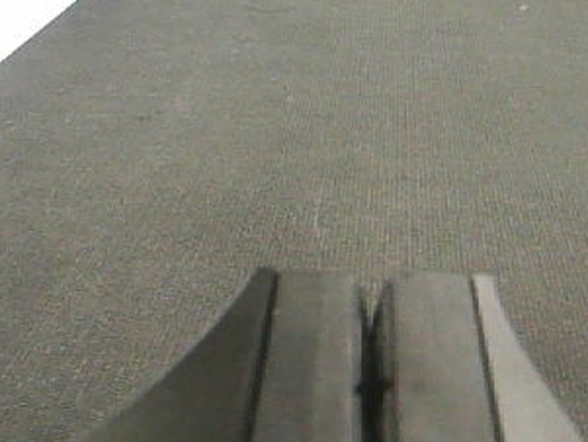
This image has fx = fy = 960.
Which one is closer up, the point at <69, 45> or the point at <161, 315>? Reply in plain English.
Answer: Going with the point at <161, 315>.
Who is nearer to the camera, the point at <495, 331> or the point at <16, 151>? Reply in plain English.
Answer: The nearer one is the point at <495, 331>.
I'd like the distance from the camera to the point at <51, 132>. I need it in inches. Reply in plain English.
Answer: About 20.8 inches from the camera.
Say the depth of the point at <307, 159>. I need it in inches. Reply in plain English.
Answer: Close to 19.6 inches.
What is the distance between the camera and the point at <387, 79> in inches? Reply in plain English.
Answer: It's 23.9 inches away.
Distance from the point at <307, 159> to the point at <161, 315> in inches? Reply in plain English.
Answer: The distance is about 6.1 inches.
